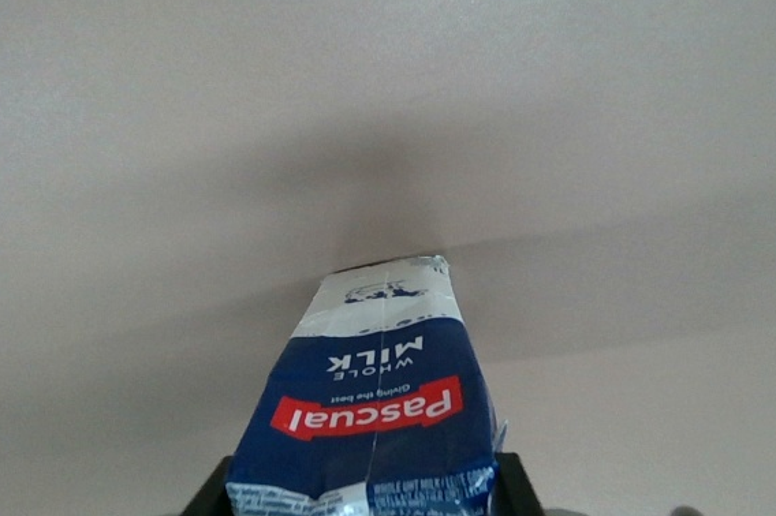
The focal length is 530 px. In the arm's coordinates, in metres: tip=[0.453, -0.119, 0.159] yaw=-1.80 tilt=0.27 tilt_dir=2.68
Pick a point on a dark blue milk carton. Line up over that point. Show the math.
Dark blue milk carton: pixel (362, 474)
Spot straight below the gripper: (371, 471)
Gap right in the picture ≈ -0.001 m
Gap up in the picture ≈ 0.013 m
Picture right, in the arm's axes = (cos(yaw), sin(yaw)) = (cos(-1.80), sin(-1.80)) = (-0.227, -0.974)
Picture up, in the arm's axes = (-sin(yaw), cos(yaw)) = (0.974, -0.227)
Move = gap right × picture right + gap up × picture up = -0.001 × (-0.227, -0.974) + 0.013 × (0.974, -0.227) = (0.013, -0.002) m
Target = tip + move = (0.453, -0.119) + (0.013, -0.002) = (0.466, -0.121) m
Distance to move = √(0.013² + (-0.002)²) = 0.013 m
Lined up already (within 0.02 m)? 0.013 < 0.02, so yes
